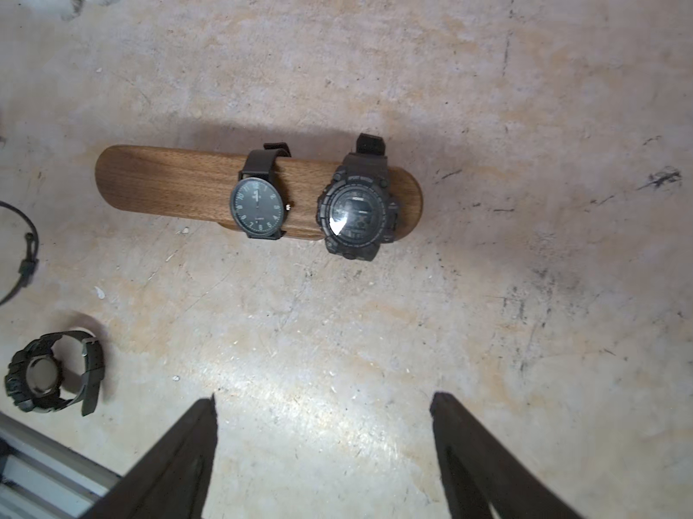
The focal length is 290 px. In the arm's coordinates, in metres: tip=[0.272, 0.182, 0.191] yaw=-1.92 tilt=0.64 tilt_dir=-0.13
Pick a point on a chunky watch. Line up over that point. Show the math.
Chunky watch: pixel (357, 217)
Where the gripper would land: (353, 346)
Gap right in the picture ~ 0.009 m
Gap up in the picture ~ 0.087 m
Picture right, in the arm's axes = (cos(yaw), sin(yaw)) = (cos(-1.92), sin(-1.92)) = (-0.342, -0.940)
Picture up, in the arm's axes = (-sin(yaw), cos(yaw)) = (0.940, -0.342)
Move = gap right * picture right + gap up * picture up = 0.009 * (-0.342, -0.940) + 0.087 * (0.940, -0.342) = (0.079, -0.038) m
New position = tip + move = (0.272, 0.182) + (0.079, -0.038) = (0.351, 0.144) m
Length of the move = sqrt(0.079**2 + (-0.038)**2) = 0.088 m
Lined up before moving (within 0.02 m)? 0.088 >= 0.02, so no
